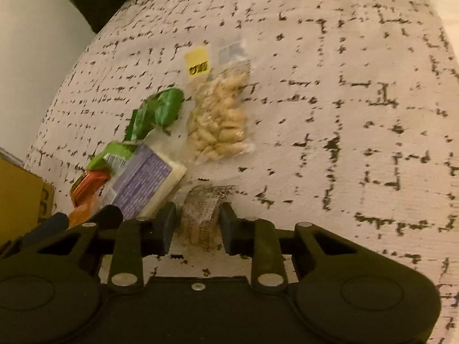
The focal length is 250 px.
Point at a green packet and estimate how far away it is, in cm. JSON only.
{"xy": [160, 109], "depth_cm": 22.6}
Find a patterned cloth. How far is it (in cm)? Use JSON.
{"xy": [352, 106], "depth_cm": 15.1}
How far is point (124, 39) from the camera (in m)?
0.37
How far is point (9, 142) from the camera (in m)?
1.05
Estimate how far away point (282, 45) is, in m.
0.21
